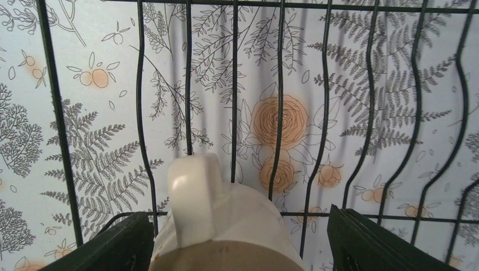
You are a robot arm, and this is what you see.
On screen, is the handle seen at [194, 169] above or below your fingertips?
above
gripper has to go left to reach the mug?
yes
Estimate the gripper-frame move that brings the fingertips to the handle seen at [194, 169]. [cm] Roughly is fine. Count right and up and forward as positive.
[-2, 2, 1]
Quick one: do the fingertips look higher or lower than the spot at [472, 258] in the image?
higher
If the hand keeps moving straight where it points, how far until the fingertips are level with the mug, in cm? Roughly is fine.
2
